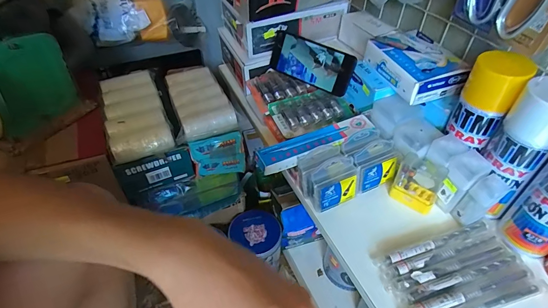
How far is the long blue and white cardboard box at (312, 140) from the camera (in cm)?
52.5
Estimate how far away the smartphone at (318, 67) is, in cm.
60.2
